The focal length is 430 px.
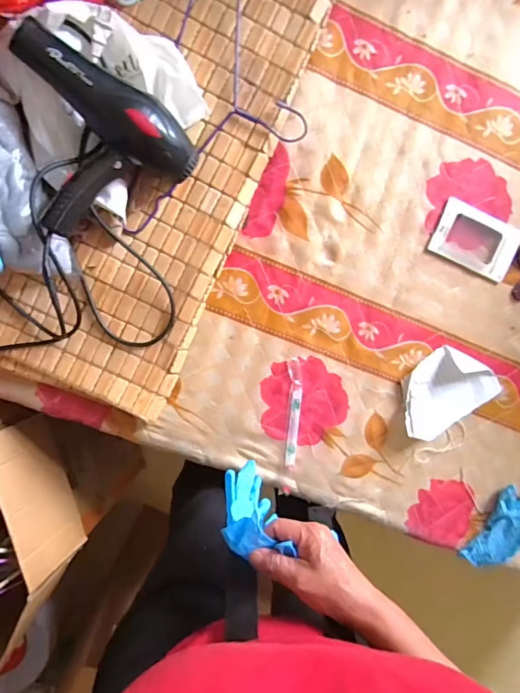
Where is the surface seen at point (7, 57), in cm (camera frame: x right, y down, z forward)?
(-29.1, -33.4, 49.0)

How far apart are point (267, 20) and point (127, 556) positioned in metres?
1.20

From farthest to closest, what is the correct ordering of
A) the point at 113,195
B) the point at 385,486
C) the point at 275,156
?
the point at 385,486, the point at 275,156, the point at 113,195

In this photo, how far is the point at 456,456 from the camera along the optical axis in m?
0.73

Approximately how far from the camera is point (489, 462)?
73.9 centimetres

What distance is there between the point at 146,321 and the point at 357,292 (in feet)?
1.08

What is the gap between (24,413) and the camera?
73.0 centimetres

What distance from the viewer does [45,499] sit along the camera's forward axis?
0.75 m

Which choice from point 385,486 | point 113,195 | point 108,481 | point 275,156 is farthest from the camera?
point 108,481

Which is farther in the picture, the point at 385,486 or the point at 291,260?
the point at 385,486

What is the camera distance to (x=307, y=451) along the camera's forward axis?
71.0 cm

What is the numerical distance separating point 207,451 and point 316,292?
31.0 centimetres

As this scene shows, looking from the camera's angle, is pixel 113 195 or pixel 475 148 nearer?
pixel 113 195

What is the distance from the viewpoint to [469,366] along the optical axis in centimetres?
69.9

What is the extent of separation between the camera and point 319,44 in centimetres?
61.2

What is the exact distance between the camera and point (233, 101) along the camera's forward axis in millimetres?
605

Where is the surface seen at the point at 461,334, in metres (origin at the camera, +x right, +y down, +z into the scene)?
(0.333, -0.021, 0.705)

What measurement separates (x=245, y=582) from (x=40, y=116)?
62.7 cm

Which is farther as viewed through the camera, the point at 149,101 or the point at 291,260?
the point at 291,260

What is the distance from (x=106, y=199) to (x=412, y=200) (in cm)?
45.3

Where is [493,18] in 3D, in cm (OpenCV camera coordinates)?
(36.0, -50.6, 62.7)

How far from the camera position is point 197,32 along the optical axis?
590 millimetres

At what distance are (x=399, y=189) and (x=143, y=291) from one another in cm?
42.5
